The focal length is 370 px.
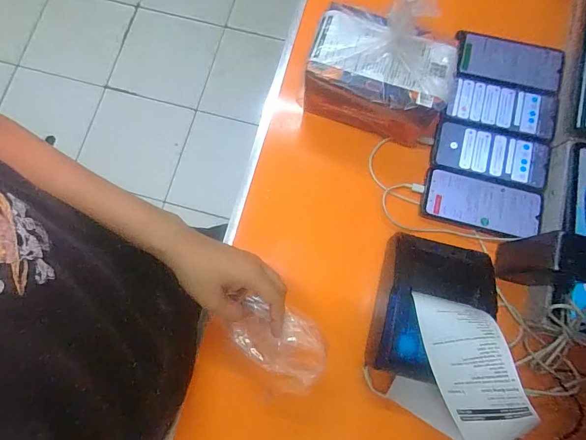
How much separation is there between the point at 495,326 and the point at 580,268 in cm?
17.7

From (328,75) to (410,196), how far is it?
205mm

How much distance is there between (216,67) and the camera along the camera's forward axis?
1.56 metres

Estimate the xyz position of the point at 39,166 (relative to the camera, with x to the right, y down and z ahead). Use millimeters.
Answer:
(-237, -50, 342)

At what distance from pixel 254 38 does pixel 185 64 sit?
1.146ft

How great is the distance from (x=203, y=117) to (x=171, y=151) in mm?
189

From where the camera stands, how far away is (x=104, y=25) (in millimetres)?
1596

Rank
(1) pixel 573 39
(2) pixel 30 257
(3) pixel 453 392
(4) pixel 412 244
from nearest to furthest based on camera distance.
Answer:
1. (2) pixel 30 257
2. (3) pixel 453 392
3. (4) pixel 412 244
4. (1) pixel 573 39

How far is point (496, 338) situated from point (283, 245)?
0.993 ft

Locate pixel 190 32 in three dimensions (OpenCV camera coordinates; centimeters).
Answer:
(-42.4, -77.6, 151.2)

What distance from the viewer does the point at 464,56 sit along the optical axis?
1.784 feet

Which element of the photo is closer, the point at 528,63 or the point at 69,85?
the point at 528,63

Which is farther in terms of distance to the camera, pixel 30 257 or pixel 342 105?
pixel 342 105

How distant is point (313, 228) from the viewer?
0.56 meters

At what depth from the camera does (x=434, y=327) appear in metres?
0.39

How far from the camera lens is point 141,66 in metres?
1.64

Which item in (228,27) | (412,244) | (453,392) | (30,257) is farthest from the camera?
(228,27)

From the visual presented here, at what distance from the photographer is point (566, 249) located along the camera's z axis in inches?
18.23

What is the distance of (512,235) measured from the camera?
0.49 meters

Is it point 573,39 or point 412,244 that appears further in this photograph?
point 573,39

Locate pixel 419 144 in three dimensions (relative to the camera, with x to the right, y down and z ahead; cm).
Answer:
(18.5, -11.1, 53.6)

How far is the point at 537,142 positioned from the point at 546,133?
18 millimetres

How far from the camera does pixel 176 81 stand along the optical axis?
1.65 meters
